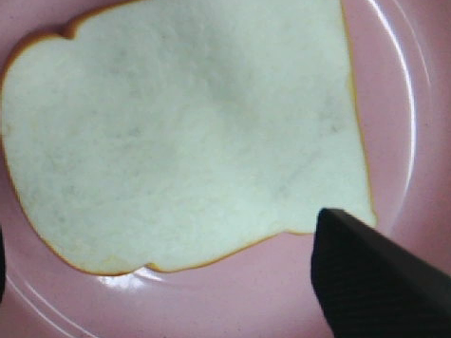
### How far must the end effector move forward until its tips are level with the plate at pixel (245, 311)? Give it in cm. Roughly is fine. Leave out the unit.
6

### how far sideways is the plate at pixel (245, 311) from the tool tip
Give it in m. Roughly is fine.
right by 0.04

